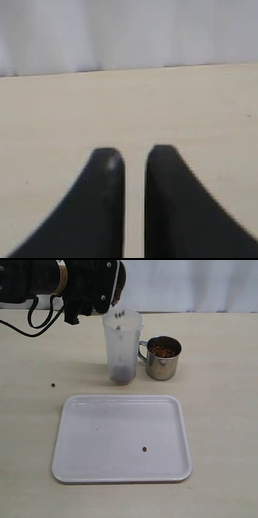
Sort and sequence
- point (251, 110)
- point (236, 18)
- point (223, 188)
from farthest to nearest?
point (236, 18) → point (251, 110) → point (223, 188)

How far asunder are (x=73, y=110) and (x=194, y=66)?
17.6 cm

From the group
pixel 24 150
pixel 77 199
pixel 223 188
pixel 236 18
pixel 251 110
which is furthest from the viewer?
pixel 236 18

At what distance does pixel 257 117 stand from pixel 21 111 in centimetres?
24.4

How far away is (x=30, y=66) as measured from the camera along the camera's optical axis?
0.69m

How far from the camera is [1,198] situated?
489mm

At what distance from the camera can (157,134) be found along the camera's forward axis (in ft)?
1.88

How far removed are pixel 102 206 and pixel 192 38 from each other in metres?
0.62

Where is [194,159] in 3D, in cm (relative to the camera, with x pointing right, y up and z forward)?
(5.9, -2.7, 53.3)

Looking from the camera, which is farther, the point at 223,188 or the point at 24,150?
the point at 24,150

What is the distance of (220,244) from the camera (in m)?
0.08

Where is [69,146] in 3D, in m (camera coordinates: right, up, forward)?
(-0.057, -0.016, 0.558)

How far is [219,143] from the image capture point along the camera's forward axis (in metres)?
0.56

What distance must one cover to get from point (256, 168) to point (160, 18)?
238mm

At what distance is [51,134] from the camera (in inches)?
22.76

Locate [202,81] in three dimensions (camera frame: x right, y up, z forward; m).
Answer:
(0.086, 0.055, 0.674)

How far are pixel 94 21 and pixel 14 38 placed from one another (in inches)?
3.75

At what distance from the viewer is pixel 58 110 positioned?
0.62 m

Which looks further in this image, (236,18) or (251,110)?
(236,18)

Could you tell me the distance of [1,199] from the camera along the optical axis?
1.599ft

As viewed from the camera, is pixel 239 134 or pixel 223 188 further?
pixel 239 134

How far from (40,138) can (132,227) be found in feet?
0.53

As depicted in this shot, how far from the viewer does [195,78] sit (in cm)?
68.1
